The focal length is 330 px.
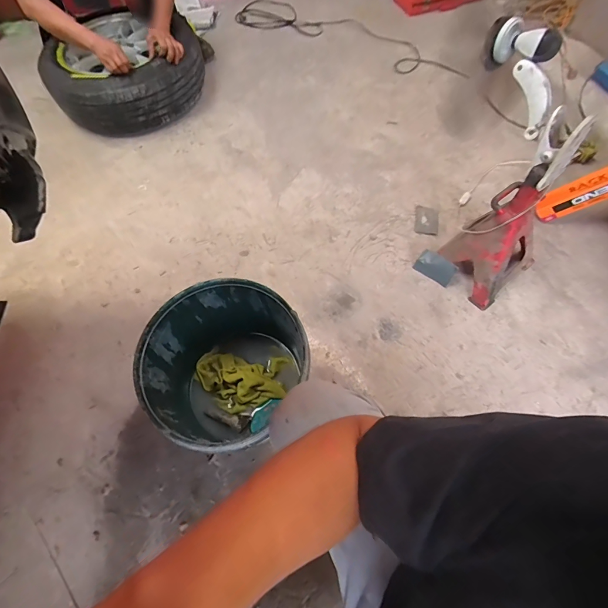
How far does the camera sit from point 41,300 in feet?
3.30

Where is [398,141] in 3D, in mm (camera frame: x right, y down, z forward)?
(363, -621, 1276)

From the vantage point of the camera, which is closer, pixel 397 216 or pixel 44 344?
pixel 44 344

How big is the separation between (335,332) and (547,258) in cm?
69.1

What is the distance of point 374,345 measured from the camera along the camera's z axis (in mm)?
921

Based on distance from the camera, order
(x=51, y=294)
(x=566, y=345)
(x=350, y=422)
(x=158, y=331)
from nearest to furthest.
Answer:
(x=350, y=422) → (x=158, y=331) → (x=566, y=345) → (x=51, y=294)

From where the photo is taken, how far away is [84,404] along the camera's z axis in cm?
86.8

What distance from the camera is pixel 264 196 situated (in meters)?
1.18

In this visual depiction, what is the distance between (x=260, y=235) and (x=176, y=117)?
0.70 m

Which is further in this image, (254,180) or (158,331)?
(254,180)

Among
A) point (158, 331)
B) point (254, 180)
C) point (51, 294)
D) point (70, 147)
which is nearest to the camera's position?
point (158, 331)

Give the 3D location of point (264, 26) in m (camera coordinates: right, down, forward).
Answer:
(-0.193, -1.350, 1.622)

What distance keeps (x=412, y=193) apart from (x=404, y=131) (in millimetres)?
337

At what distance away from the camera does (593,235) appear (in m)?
1.02

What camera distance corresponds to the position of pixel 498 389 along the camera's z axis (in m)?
0.85

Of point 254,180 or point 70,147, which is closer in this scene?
point 254,180

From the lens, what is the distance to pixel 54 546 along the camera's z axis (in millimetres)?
736

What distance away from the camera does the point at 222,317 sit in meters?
0.81

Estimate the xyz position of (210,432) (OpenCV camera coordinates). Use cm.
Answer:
(-20.5, 28.2, 73.2)

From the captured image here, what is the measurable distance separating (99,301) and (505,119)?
1434 millimetres

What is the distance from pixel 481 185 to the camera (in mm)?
1153

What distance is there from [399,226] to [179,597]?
1074 mm

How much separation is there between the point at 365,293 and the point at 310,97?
0.95 m
